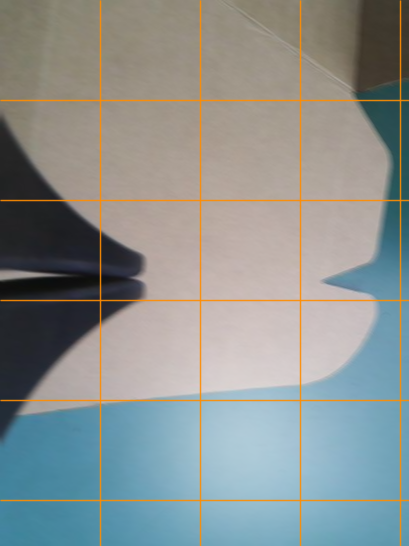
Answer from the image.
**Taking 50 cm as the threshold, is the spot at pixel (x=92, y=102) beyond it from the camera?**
no

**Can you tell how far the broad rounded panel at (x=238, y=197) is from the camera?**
32.8 cm

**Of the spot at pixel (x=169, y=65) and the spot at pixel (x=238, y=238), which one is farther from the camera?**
the spot at pixel (x=238, y=238)

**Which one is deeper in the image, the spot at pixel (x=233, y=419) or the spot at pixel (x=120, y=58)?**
the spot at pixel (x=233, y=419)

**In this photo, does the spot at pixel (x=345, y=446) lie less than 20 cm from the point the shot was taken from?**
no

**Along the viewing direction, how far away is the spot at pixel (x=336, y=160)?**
40.3 cm

